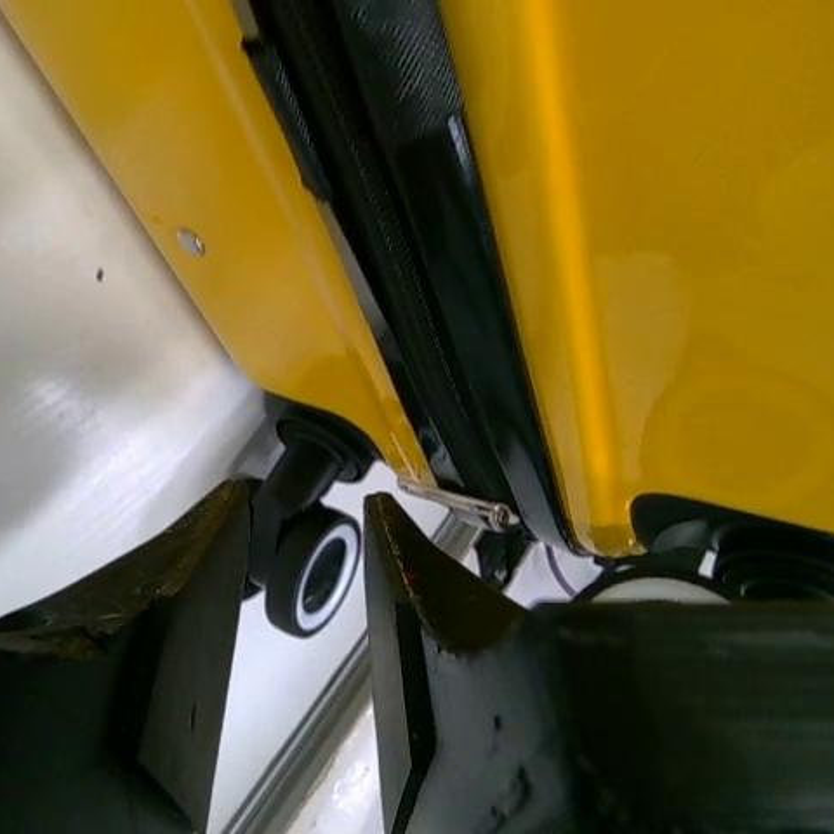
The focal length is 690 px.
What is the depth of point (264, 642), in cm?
33.8
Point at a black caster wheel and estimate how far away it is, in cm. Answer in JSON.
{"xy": [308, 581], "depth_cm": 26.8}
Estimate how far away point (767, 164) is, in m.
0.10
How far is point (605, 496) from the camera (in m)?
0.18
